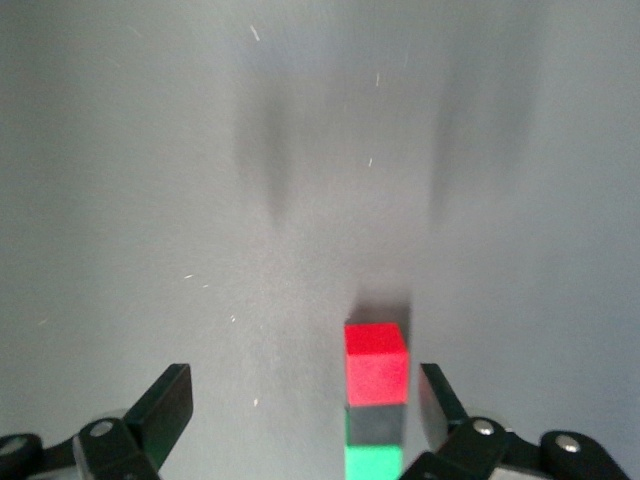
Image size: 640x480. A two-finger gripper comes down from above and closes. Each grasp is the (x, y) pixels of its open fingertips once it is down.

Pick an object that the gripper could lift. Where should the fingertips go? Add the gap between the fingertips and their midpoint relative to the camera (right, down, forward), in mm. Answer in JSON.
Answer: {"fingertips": [[328, 356], [414, 354]], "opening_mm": 58, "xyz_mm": [33, 77, 261]}

